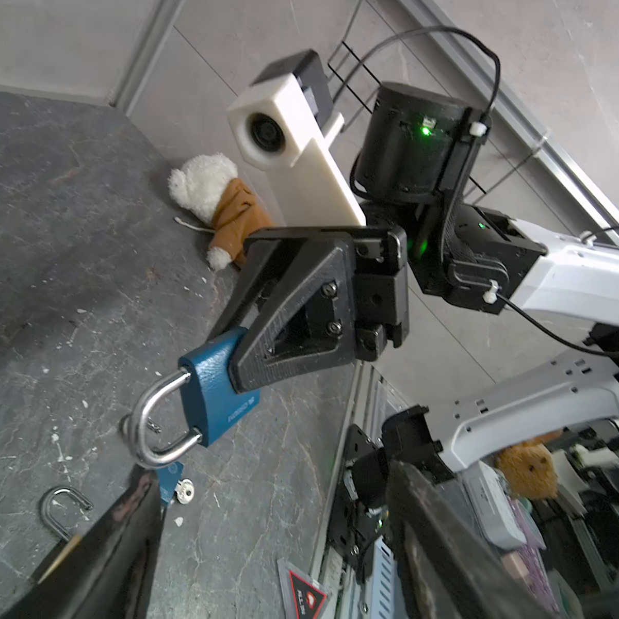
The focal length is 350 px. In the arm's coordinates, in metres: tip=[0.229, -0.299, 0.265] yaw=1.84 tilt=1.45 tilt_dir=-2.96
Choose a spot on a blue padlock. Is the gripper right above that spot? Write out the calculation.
Blue padlock: at (215, 407)
Spot straight below the gripper: below the picture
Gap right in the picture ≈ -0.008 m
Gap up in the picture ≈ 0.042 m
Picture right, in the arm's axes = (cos(yaw), sin(yaw)) = (cos(1.84), sin(1.84)) = (-0.266, 0.964)
Picture up, in the arm's axes = (-sin(yaw), cos(yaw)) = (-0.964, -0.266)
Move = gap right × picture right + gap up × picture up = -0.008 × (-0.266, 0.964) + 0.042 × (-0.964, -0.266) = (-0.038, -0.019) m
Target = tip + move = (0.229, -0.299) + (-0.038, -0.019) = (0.191, -0.318) m
Length of the move = √((-0.038)² + (-0.019)²) = 0.042 m
Lined up (within 0.02 m)? 0.042 ≥ 0.02, so no
